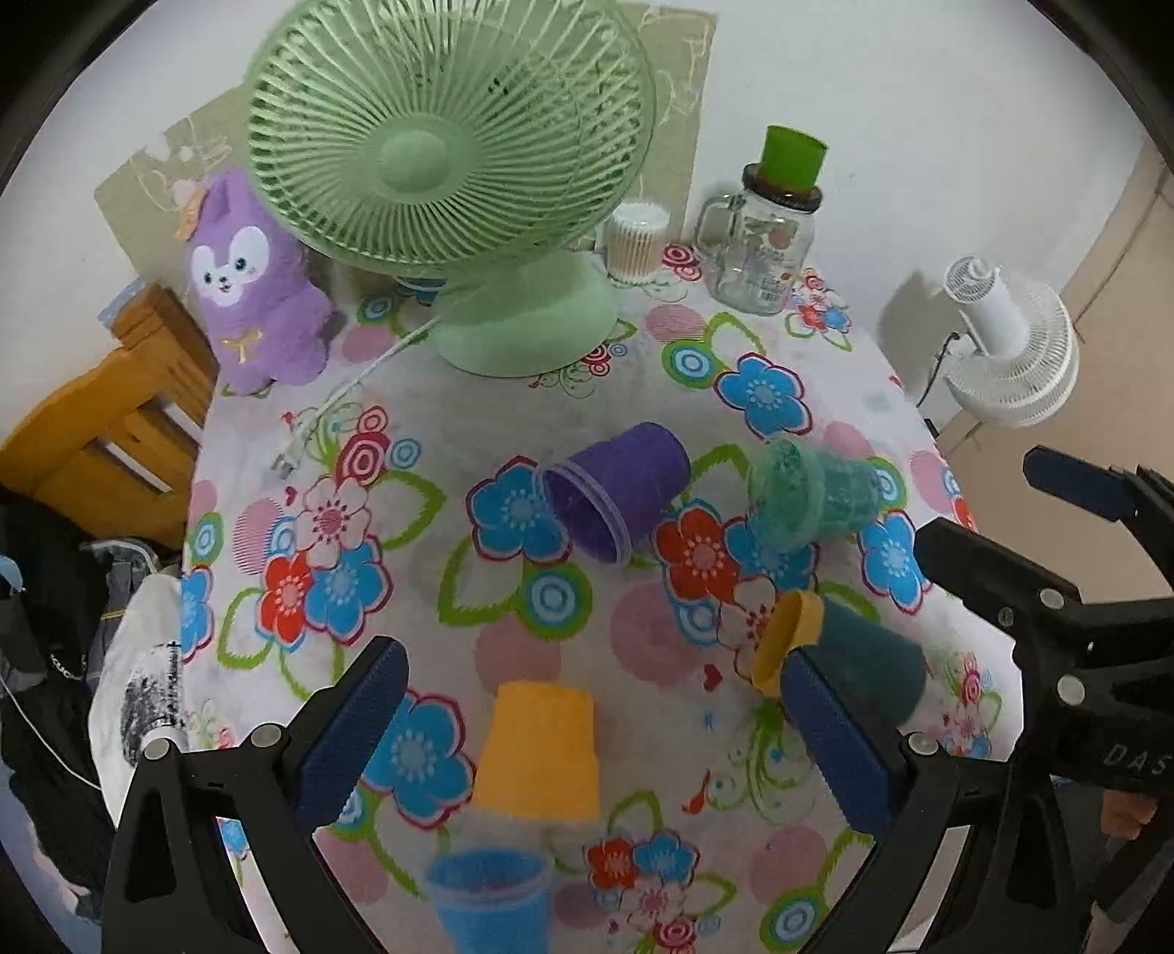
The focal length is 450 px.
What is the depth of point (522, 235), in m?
0.206
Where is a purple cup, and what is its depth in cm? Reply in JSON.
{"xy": [609, 494], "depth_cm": 23.5}
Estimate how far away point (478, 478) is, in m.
0.316
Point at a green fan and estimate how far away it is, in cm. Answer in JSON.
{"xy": [454, 140], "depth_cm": 13.7}
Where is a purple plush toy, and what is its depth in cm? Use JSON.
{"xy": [263, 312], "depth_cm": 27.9}
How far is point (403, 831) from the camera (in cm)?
21.5
